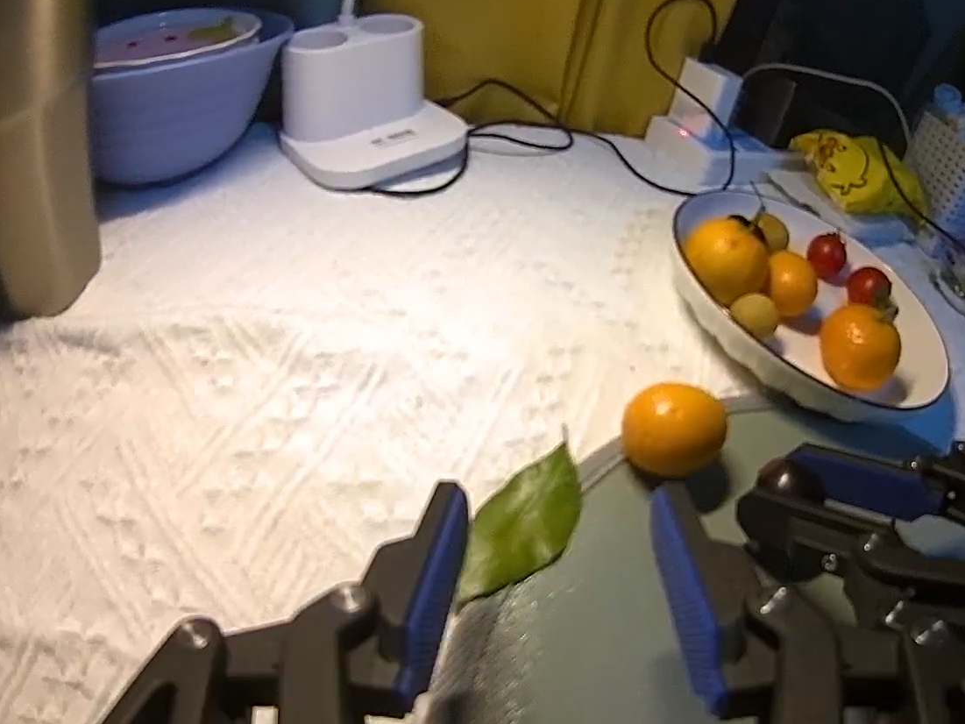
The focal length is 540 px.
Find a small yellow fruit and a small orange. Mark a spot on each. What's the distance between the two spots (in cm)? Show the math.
Small yellow fruit: at (673, 426), depth ≈ 16.6 cm
Small orange: at (858, 339), depth ≈ 22.4 cm
Difference in the image plane ≈ 10.9 cm
Depth difference = 22.4 - 16.6 = 5.8 cm
Straight-line distance = sqrt(difference in the image plane^2 + depth difference^2) = sqrt(10.9^2 + 5.8^2) = 12.3 cm
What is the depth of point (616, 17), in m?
0.328
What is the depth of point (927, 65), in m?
0.536
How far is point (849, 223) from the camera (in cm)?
36.6
